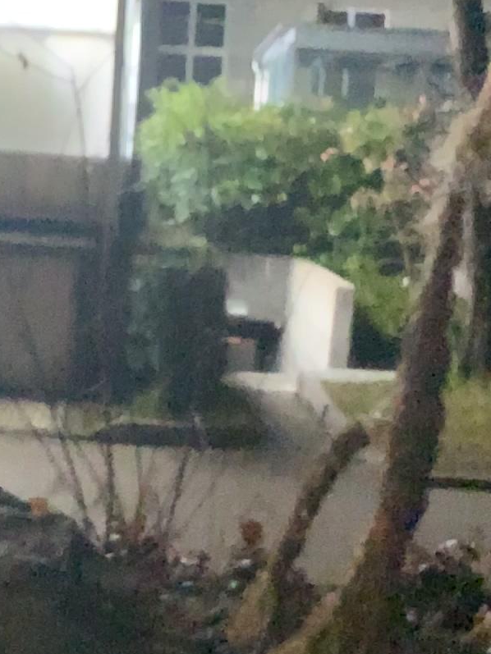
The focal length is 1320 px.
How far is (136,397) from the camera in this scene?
4.53 m

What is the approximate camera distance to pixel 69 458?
172 inches

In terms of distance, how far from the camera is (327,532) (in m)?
4.01

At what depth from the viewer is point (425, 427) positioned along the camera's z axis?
3.31m

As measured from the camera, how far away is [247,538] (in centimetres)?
412

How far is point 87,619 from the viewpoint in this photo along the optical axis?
3.34m

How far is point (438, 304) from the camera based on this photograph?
3245 millimetres
